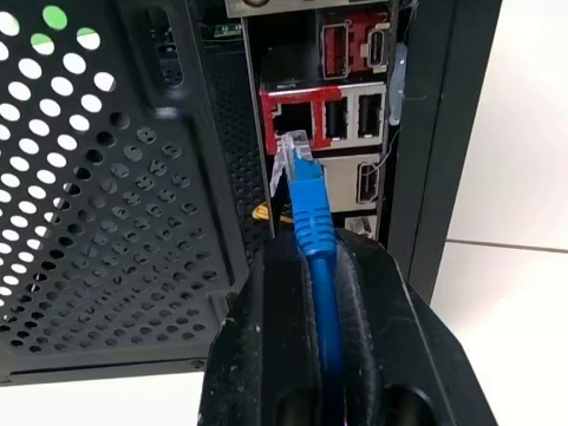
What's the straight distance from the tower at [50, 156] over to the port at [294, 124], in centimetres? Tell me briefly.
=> They're about 6 centimeters apart.
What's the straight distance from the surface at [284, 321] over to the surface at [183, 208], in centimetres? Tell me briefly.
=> They're about 8 centimeters apart.
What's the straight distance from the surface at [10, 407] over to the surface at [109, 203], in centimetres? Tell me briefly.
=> They're about 13 centimeters apart.
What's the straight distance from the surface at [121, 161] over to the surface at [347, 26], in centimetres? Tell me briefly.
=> They're about 7 centimeters apart.
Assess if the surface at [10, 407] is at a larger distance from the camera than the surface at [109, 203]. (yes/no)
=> Yes
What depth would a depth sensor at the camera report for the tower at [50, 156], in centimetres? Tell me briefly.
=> 12 centimeters or so.
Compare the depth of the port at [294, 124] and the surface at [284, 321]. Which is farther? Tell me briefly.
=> I'd go with the port at [294, 124].
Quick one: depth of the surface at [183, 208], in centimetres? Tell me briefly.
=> 14 centimeters from the camera.
